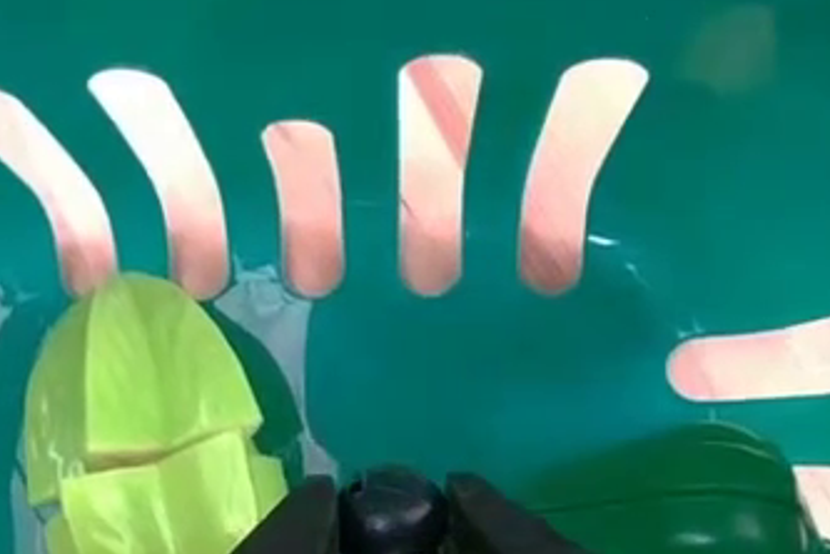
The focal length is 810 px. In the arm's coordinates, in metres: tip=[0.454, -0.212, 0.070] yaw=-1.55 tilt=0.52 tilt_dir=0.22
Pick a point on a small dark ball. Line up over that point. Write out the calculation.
Small dark ball: at (392, 502)
Spot straight below the gripper: (401, 508)
Gap right in the picture ≈ -0.001 m
Gap up in the picture ≈ 0.000 m
Picture right, in the arm's axes = (cos(yaw), sin(yaw)) = (cos(-1.55), sin(-1.55)) = (0.021, -1.000)
Picture up, in the arm's axes = (-sin(yaw), cos(yaw)) = (1.000, 0.021)
Move = gap right × picture right + gap up × picture up = -0.001 × (0.021, -1.000) + 0.000 × (1.000, 0.021) = (0.000, 0.001) m
New position = tip + move = (0.454, -0.212) + (0.000, 0.001) = (0.454, -0.211) m
Length of the move = √(0.000² + 0.001²) = 0.001 m
Lined up to begin with (within 0.02 m)? 0.001 < 0.02, so yes
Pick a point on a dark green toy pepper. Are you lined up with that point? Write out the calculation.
Dark green toy pepper: at (681, 505)
Spot straight below the gripper: (401, 508)
Gap right in the picture ≈ 0.046 m
Gap up in the picture ≈ 0.000 m
Picture right, in the arm's axes = (cos(yaw), sin(yaw)) = (cos(-1.55), sin(-1.55)) = (0.021, -1.000)
Picture up, in the arm's axes = (-sin(yaw), cos(yaw)) = (1.000, 0.021)
Move = gap right × picture right + gap up × picture up = 0.046 × (0.021, -1.000) + 0.000 × (1.000, 0.021) = (0.001, -0.046) m
New position = tip + move = (0.454, -0.212) + (0.001, -0.046) = (0.455, -0.258) m
Length of the move = √(0.001² + (-0.046)²) = 0.046 m
Lined up (within 0.02 m)? 0.046 ≥ 0.02, so no
